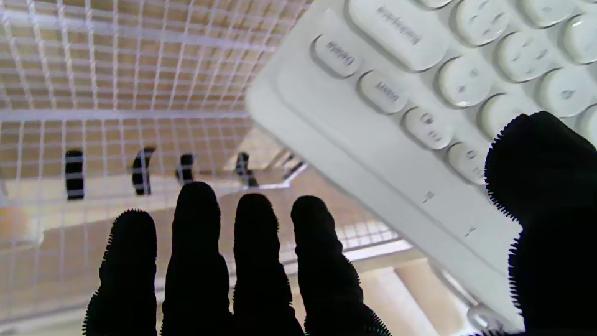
Quick one: depth of point (64, 154)? Answer in a sentence.
=> Judging by eye, point (64, 154) is 330 millimeters from the camera.
What depth does the camera see point (53, 335) at? Answer in a sentence.
=> Measured from the camera, point (53, 335) is 309 millimeters away.
Work out how far point (251, 25) is from point (280, 177). Answer in a sentence.
=> The 3D distance between point (251, 25) and point (280, 177) comes to 292 millimeters.
Which of these two is further from the camera: point (280, 177), point (177, 164)? Answer in a sentence.
=> Of point (280, 177) and point (177, 164), the more distant from the viewpoint is point (280, 177).
distance from camera to point (45, 259)? Answer in a sentence.
=> The estimated depth of point (45, 259) from the camera is 358 millimeters.
Is point (140, 173) further back in the scene than point (251, 25)?
=> yes
Quick check: how far is point (45, 259) from point (177, 164)? Answer in a sentence.
=> The direct distance between point (45, 259) and point (177, 164) works out to 172 millimeters.
